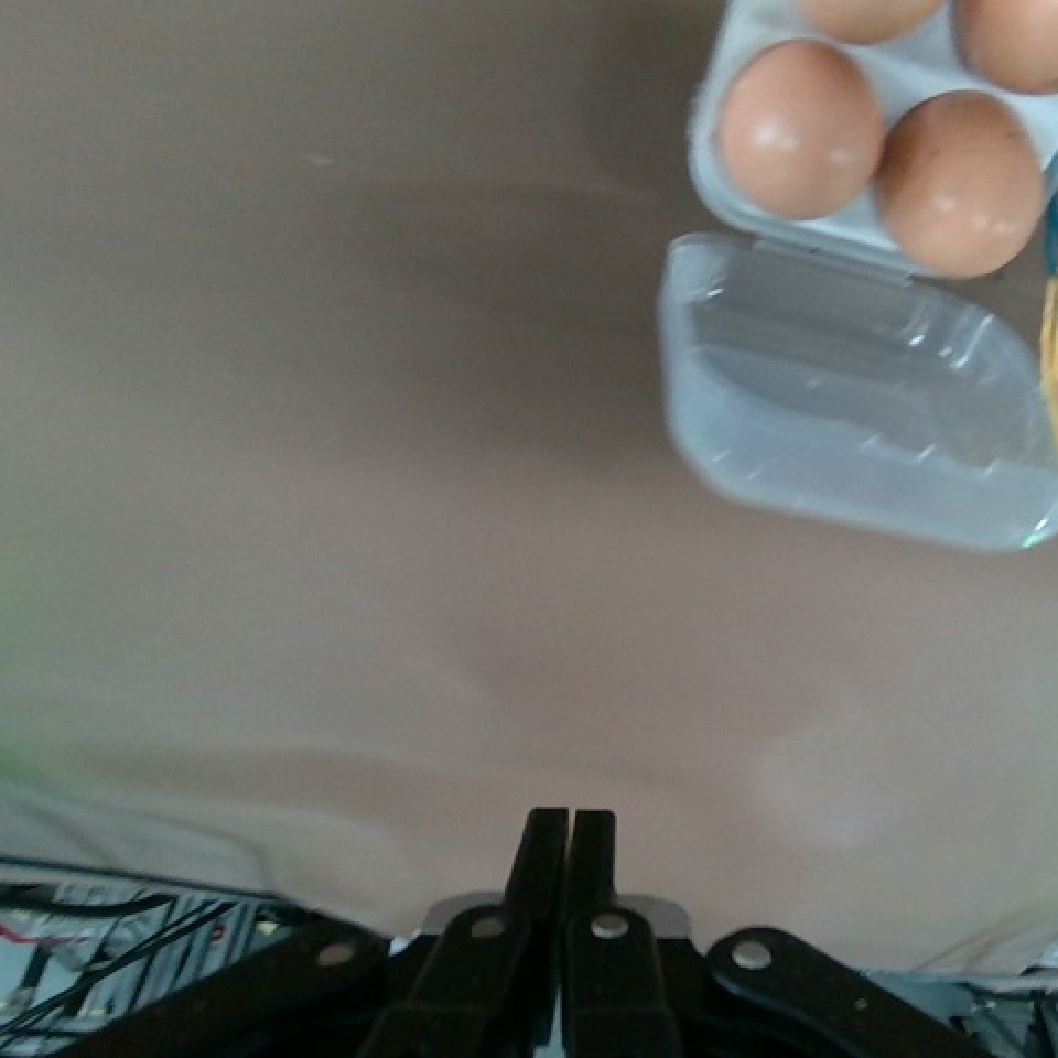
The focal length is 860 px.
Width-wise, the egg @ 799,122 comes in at 39 millimeters.
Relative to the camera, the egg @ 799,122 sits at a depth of 204 millimeters.
